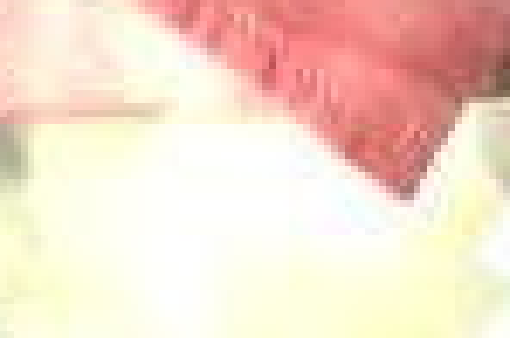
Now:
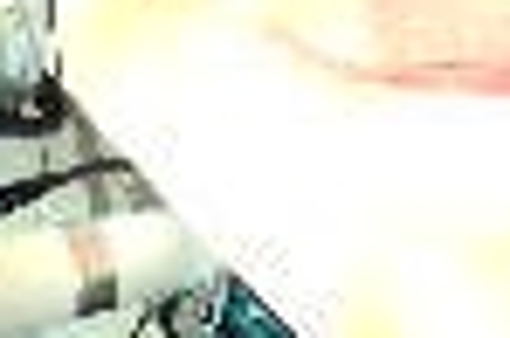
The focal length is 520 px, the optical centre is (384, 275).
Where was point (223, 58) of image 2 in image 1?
[35, 289]
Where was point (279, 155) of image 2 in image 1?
out of view
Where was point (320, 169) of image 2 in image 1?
out of view
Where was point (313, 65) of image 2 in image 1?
out of view
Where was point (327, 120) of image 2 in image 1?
out of view
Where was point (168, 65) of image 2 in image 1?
out of view
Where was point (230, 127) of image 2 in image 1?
out of view
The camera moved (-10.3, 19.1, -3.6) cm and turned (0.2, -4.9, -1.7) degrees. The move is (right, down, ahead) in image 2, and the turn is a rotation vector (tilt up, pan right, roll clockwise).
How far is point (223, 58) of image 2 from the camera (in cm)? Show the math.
In image 1: (35, 289)
Lens distortion: too large to triangulate
Depth ≈ 41.8 cm
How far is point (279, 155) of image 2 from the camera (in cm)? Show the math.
In image 1: out of view, so can't triangulate
Depth ≈ 40.1 cm
